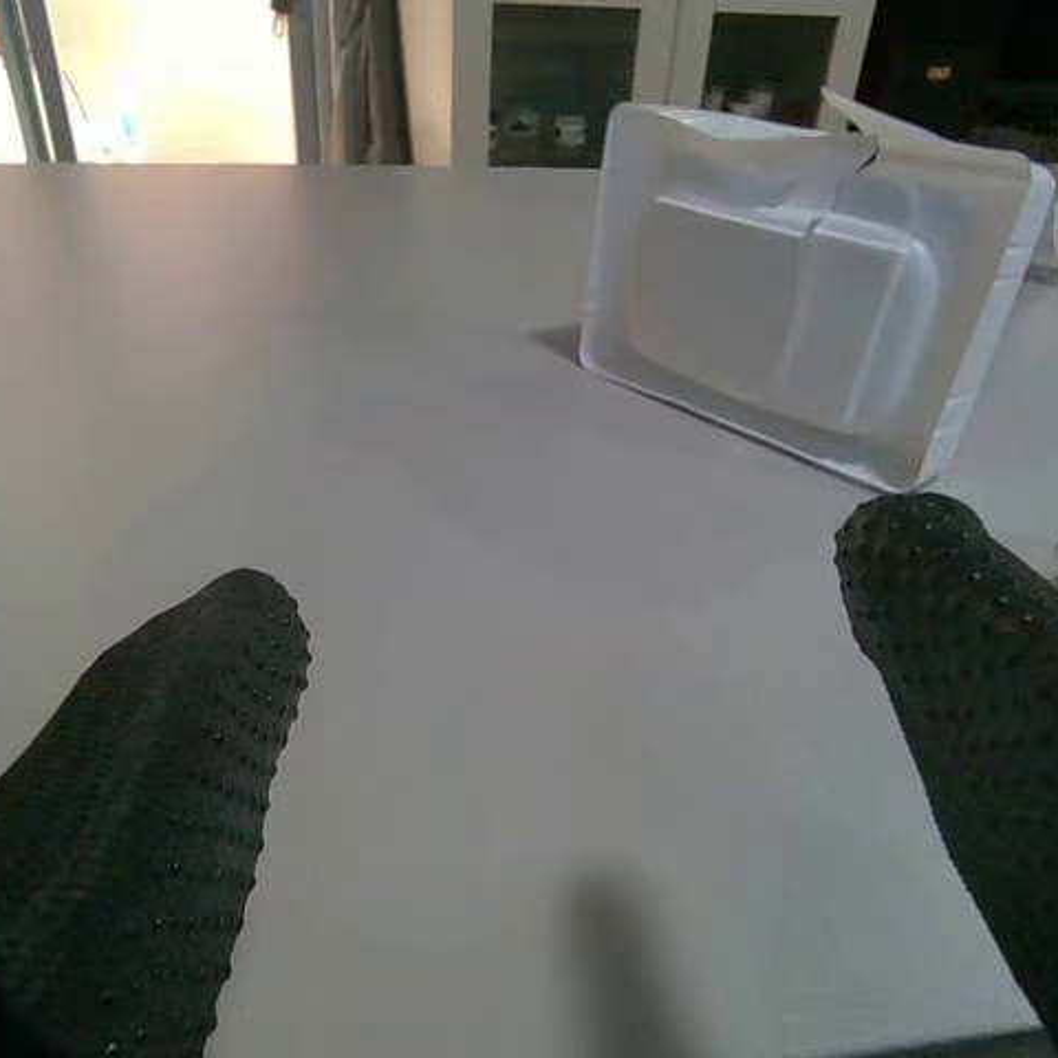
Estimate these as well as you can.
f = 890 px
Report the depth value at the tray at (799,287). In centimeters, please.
28.0cm.
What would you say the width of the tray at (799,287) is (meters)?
Roughly 0.144m.
